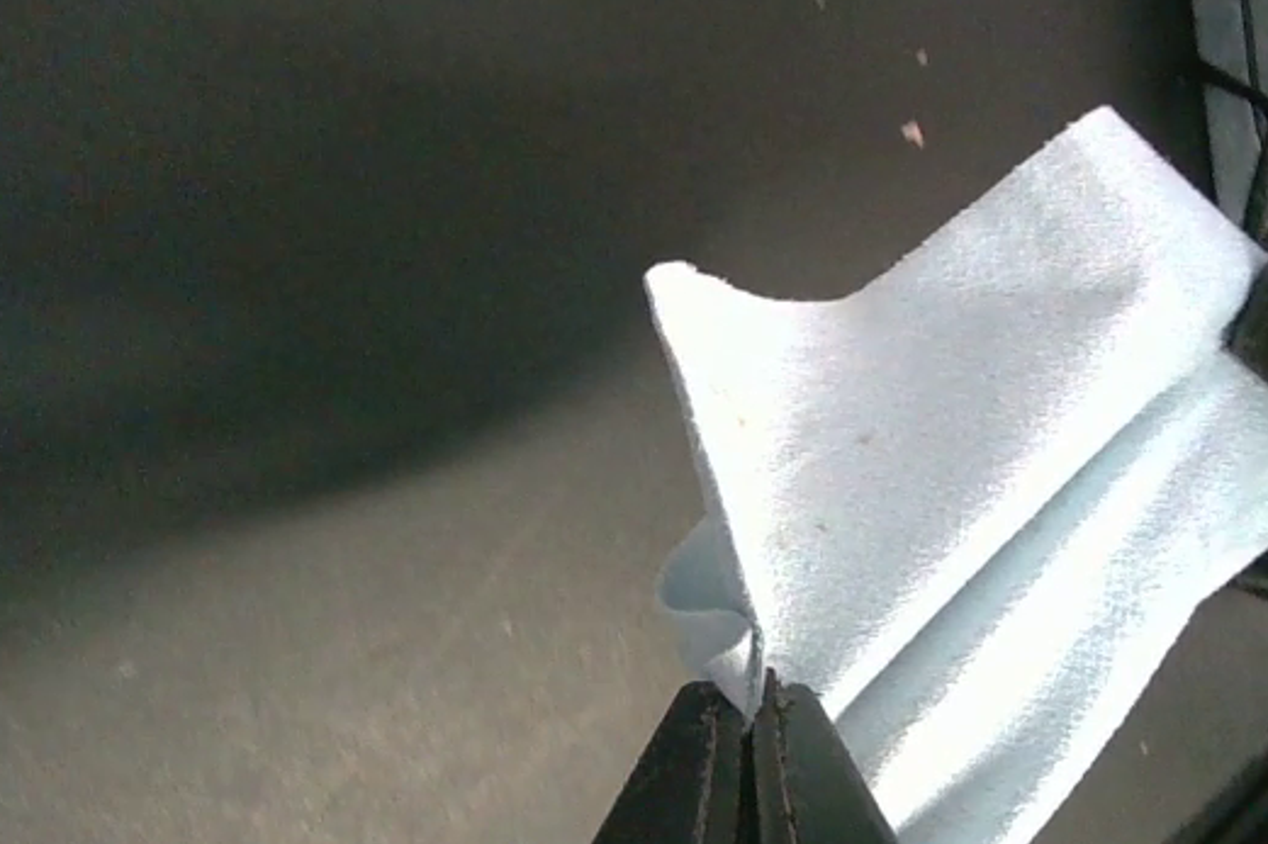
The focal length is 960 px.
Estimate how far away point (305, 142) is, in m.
0.14
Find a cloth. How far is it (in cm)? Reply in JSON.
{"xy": [989, 468], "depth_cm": 10.1}
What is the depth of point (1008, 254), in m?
0.11
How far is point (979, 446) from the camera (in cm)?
10.2
